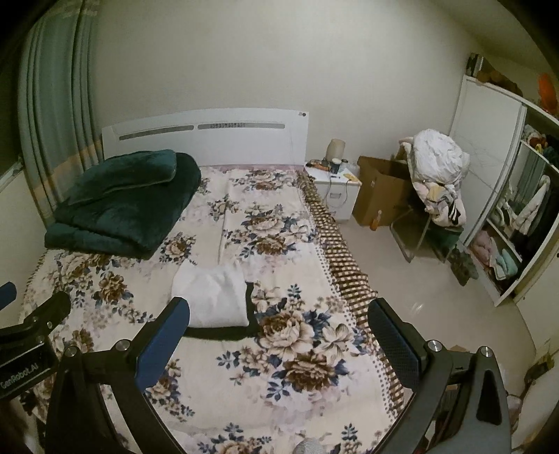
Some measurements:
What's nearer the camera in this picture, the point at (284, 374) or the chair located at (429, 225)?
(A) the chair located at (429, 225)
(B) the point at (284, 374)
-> (B)
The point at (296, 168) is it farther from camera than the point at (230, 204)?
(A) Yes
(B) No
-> (A)
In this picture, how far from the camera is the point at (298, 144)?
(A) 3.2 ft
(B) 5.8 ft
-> (B)
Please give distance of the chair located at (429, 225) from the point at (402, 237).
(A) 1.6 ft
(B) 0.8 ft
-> (A)
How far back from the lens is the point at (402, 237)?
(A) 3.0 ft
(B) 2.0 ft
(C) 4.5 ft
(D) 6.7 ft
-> (D)
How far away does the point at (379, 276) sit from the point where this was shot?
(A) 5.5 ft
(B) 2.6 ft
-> (A)
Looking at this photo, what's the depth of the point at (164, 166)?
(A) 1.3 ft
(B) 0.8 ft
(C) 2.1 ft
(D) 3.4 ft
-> (D)
